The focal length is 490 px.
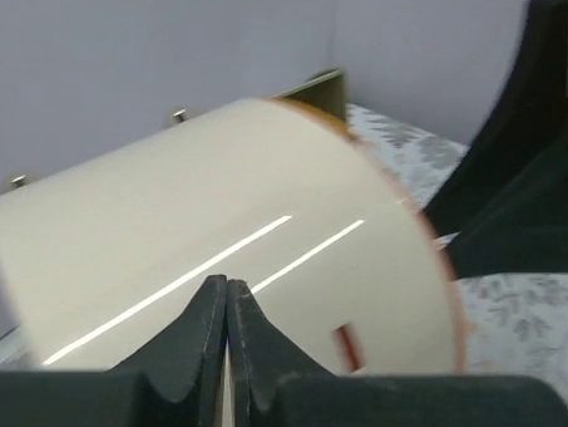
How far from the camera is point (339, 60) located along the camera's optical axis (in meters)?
0.736

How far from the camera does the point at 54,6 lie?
349mm

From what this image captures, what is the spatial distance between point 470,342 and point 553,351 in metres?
0.068

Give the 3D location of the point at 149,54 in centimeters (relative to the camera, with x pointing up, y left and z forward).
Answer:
(14.9, 12.6, 45.5)

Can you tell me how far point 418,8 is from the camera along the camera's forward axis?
0.627 metres

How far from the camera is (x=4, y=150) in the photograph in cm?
36.6

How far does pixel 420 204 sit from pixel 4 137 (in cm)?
42.3

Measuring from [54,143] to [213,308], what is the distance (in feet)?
1.160

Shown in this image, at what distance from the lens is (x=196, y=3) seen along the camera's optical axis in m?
0.474

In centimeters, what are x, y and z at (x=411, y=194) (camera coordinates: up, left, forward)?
(2.2, -14.4, 57.7)

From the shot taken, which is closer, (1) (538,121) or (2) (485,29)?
(1) (538,121)

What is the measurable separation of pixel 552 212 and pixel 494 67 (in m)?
0.456

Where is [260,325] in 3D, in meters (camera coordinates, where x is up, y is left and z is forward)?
(-0.023, 0.005, 0.102)

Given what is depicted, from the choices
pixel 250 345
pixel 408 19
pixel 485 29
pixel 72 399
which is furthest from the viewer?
pixel 408 19

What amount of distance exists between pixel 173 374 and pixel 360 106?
66.8cm

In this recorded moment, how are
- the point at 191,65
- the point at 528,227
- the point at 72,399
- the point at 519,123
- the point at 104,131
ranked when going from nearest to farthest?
the point at 72,399, the point at 528,227, the point at 519,123, the point at 104,131, the point at 191,65

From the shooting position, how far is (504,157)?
0.805ft

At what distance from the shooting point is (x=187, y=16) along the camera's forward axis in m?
0.472

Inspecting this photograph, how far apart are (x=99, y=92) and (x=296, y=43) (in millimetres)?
316

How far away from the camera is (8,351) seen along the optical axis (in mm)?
406

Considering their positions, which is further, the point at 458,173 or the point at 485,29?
the point at 485,29

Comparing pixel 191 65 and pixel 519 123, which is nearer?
pixel 519 123

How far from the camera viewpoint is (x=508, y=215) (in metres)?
0.215
